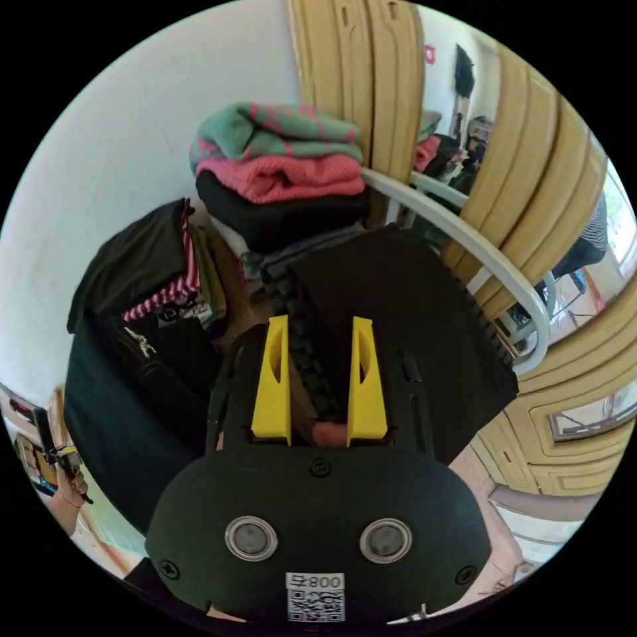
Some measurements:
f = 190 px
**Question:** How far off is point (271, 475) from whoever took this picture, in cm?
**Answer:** ~4.2 cm

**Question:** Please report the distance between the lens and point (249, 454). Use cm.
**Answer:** ~4.6 cm

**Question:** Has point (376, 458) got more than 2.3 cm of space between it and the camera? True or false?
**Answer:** true

